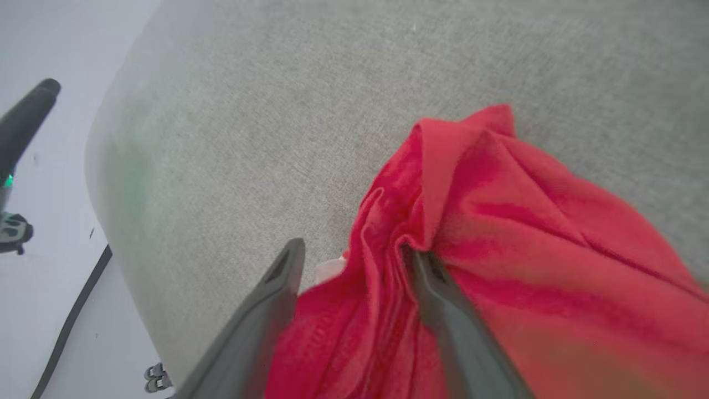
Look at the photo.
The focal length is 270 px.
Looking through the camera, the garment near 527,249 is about 86 millimetres away.
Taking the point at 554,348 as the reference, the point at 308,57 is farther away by 86 millimetres.
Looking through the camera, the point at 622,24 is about 99 millimetres away.
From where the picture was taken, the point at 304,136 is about 153 millimetres away.
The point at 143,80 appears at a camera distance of 268 millimetres.
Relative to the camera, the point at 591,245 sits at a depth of 83 millimetres.
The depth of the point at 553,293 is 83 millimetres.
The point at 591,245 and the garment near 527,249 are 19 millimetres apart.
